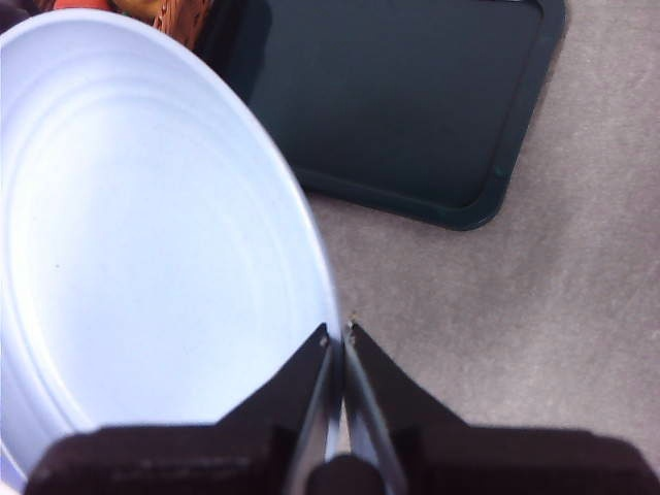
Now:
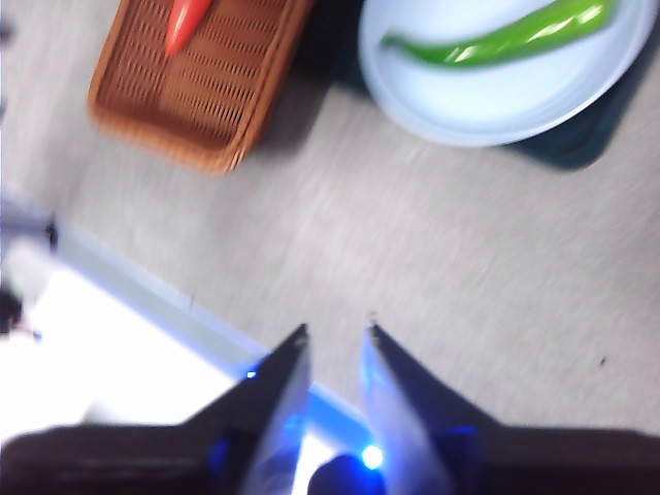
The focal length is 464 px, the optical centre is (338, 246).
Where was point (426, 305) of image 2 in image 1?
hidden
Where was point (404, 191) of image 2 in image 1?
hidden
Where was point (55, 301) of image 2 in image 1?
out of view
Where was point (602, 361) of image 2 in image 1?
hidden
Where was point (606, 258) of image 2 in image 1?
[528, 328]
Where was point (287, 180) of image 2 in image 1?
hidden
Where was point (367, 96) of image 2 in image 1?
hidden
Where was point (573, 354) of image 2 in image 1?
hidden
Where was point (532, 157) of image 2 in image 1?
[426, 218]
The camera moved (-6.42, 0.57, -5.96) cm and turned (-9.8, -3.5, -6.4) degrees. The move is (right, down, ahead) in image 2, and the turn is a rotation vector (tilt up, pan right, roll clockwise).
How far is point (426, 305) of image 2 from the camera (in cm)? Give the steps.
Match in image 1: hidden, so can't triangulate
Estimated depth ~ 36.1 cm
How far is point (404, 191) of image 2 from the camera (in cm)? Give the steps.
Match in image 1: hidden, so can't triangulate
Estimated depth ~ 37.6 cm
